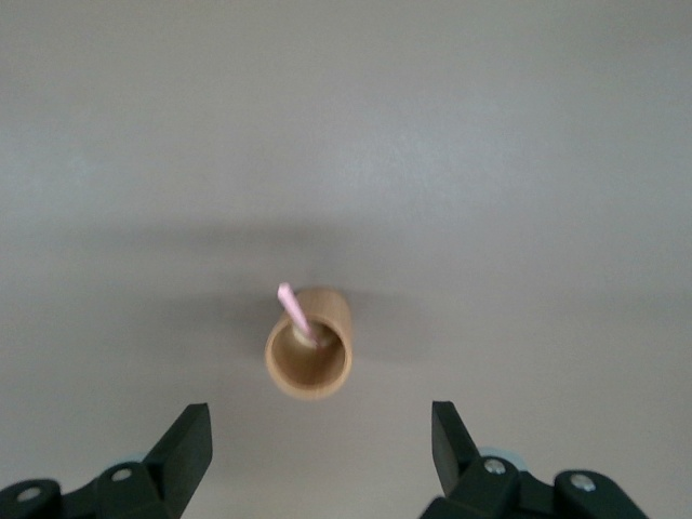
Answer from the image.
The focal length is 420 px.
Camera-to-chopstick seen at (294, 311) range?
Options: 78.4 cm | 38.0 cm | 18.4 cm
38.0 cm
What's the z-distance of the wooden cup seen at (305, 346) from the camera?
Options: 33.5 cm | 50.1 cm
50.1 cm
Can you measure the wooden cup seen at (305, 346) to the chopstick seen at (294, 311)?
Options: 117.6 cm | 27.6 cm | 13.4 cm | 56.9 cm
13.4 cm
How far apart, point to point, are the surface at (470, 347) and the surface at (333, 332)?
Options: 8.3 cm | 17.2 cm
17.2 cm
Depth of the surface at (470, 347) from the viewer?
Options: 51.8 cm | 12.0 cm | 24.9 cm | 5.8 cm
51.8 cm
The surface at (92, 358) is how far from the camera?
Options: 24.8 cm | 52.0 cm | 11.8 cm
52.0 cm
